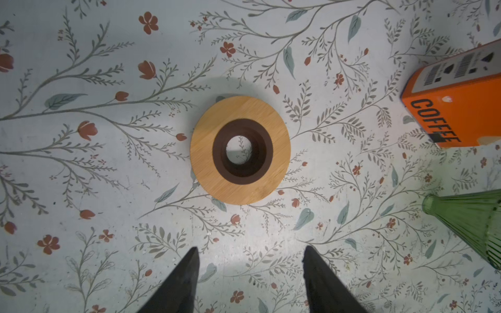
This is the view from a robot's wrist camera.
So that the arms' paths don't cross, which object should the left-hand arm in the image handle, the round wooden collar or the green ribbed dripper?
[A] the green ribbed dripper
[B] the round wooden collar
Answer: [B] the round wooden collar
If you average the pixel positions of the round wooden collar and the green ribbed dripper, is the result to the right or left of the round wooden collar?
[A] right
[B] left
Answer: [A] right
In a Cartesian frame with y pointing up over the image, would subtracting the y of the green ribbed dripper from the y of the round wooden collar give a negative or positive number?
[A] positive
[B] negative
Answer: [A] positive
